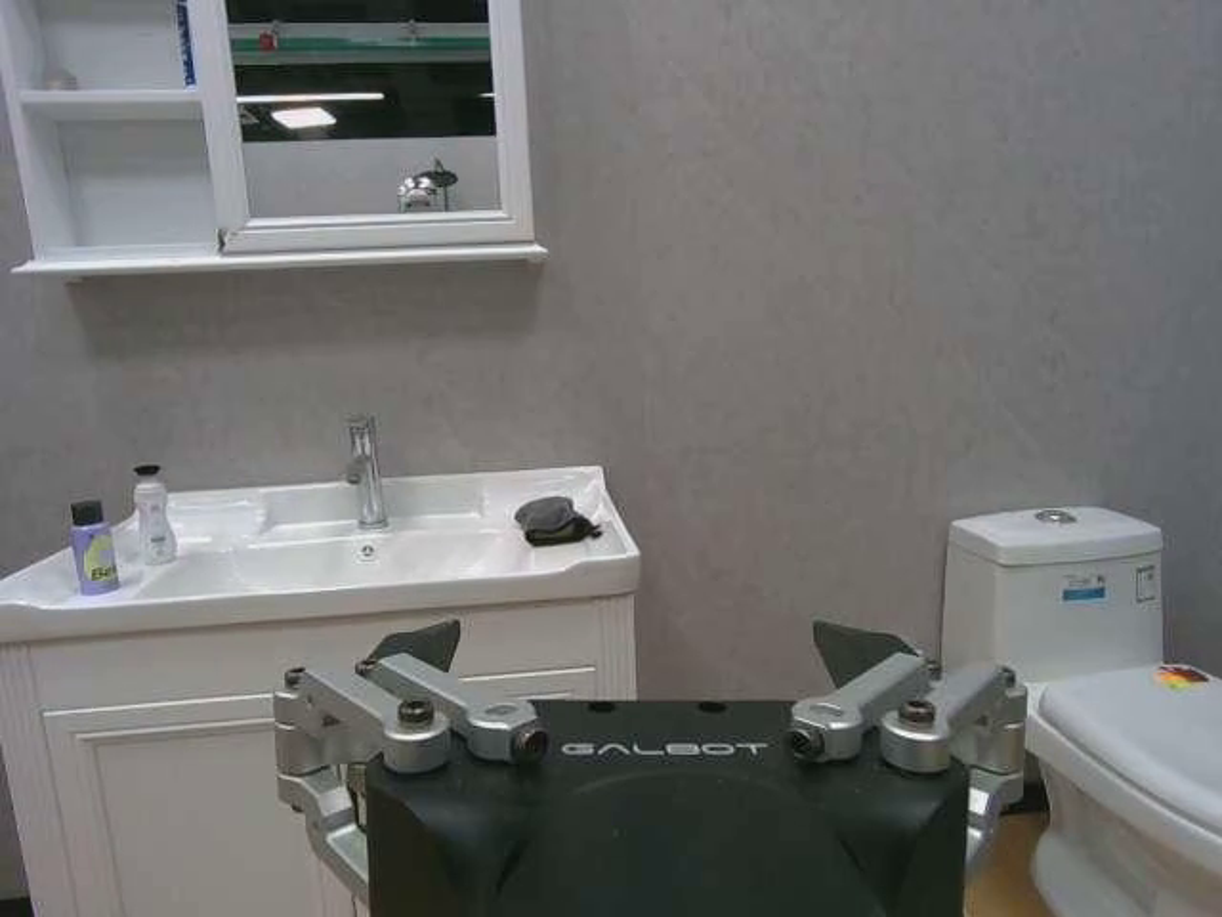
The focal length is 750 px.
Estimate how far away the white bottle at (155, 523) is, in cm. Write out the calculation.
True span: about 14.8 cm
Edges: (148, 464), (160, 563)
Apparent span = sqrt((160 - 148)^2 + (563 - 464)^2) = 100 px
Distance from the camera = focal length * true span / apparent span = 750 * 14.8 / 100 = 111.0 cm
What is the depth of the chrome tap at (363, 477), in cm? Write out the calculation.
True span: about 19.4 cm
Edges: (356, 415), (370, 527)
Apparent span = sqrt((370 - 356)^2 + (527 - 415)^2) = 113 px
Distance from the camera = focal length * true span / apparent span = 750 * 19.4 / 113 = 128.8 cm
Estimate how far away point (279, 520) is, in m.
1.298
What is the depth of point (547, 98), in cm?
125.5
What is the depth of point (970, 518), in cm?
145.5
